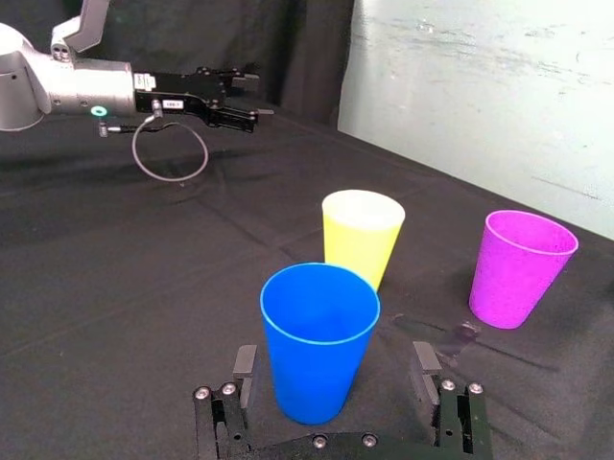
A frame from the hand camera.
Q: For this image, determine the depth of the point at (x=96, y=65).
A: around 37.6 centimetres
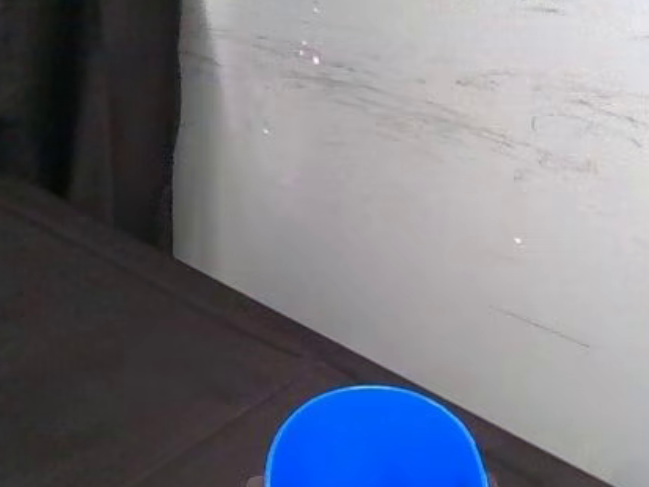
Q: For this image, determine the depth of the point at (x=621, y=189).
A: around 60.2 centimetres
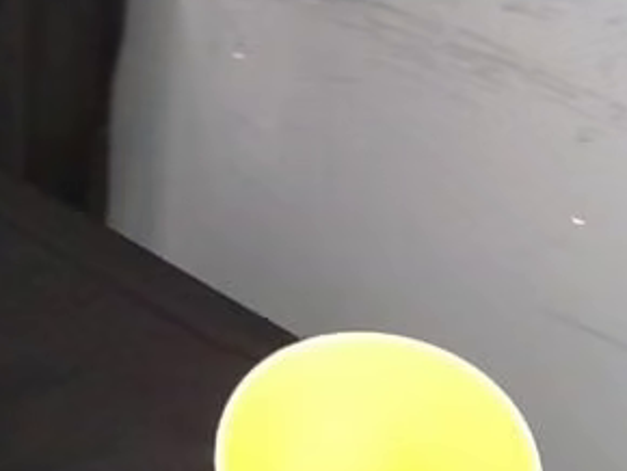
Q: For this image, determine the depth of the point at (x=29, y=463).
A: around 43.6 centimetres
